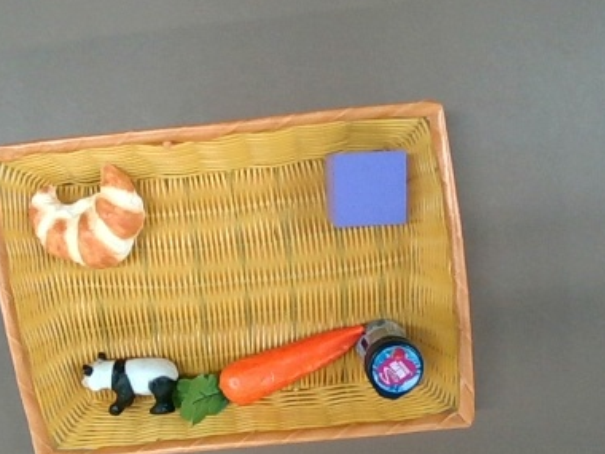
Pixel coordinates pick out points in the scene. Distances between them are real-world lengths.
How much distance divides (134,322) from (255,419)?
14.8 cm

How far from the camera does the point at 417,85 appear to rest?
1.912ft

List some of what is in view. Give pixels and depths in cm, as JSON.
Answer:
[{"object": "orange-yellow tray", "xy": [18, 349], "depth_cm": 51.8}]

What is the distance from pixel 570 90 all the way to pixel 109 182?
0.43 meters

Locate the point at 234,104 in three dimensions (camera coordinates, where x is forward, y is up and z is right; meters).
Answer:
(0.576, 0.112, -0.063)

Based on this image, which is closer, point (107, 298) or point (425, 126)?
point (425, 126)

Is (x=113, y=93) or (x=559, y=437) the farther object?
(x=559, y=437)

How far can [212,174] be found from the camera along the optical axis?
575 millimetres

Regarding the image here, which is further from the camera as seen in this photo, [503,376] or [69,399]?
[503,376]

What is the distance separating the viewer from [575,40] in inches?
23.11

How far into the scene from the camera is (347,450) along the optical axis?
1.972 ft

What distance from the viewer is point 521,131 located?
0.59 m

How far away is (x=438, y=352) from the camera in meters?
0.56

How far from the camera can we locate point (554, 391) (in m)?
0.61

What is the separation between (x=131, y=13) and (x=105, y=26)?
0.085ft

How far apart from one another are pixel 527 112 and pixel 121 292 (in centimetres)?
41.5

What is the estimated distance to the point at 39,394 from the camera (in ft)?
1.74

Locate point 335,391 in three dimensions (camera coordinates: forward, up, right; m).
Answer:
(0.579, -0.156, 0.031)
